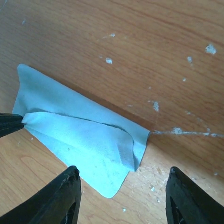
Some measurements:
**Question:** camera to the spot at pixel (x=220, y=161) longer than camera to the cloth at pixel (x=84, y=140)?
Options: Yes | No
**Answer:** No

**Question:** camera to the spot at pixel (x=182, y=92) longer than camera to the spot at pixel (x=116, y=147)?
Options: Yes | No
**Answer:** No

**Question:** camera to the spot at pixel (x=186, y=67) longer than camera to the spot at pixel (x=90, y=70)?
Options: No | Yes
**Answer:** No

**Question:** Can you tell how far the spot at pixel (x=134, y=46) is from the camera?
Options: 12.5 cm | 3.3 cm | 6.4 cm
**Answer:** 12.5 cm

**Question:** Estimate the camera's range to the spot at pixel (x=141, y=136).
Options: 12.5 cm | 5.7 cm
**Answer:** 12.5 cm

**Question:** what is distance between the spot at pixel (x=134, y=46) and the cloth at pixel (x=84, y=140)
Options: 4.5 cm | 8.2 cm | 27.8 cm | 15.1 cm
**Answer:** 8.2 cm

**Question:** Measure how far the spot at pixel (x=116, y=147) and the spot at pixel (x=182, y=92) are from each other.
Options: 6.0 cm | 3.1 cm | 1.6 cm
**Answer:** 6.0 cm

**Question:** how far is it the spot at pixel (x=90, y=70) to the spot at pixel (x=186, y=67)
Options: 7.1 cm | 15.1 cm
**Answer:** 7.1 cm

